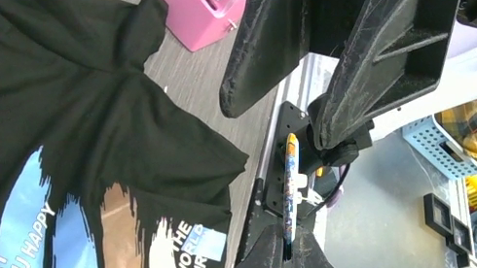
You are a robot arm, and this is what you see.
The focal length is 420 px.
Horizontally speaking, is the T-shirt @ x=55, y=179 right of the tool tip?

no

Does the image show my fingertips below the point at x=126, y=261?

No.

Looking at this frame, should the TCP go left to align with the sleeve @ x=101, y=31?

yes

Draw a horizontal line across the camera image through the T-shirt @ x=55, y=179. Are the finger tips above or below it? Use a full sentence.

The finger tips appear below the T-shirt @ x=55, y=179 in the camera image.

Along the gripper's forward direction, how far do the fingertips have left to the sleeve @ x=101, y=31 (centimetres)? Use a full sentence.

The remaining forward travel before the fingers are even with the sleeve @ x=101, y=31 is 34.1 cm.

